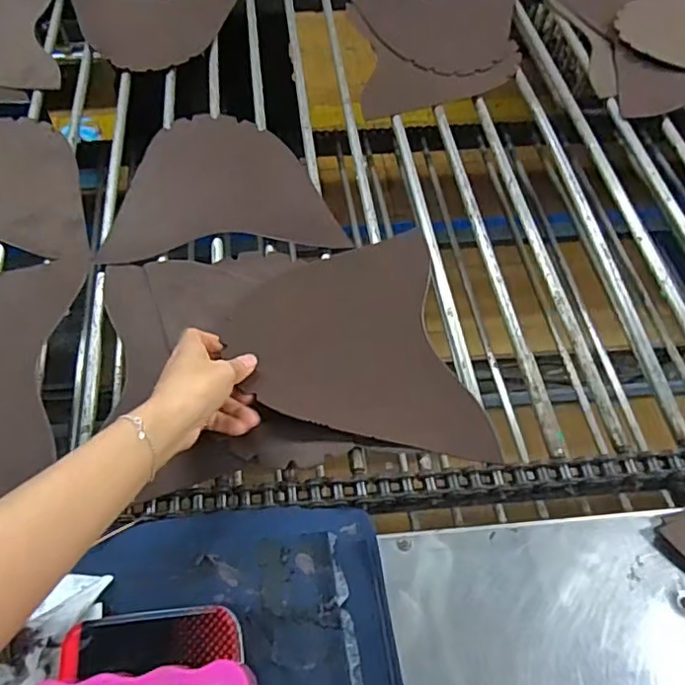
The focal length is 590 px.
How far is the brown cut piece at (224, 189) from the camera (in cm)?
67.5
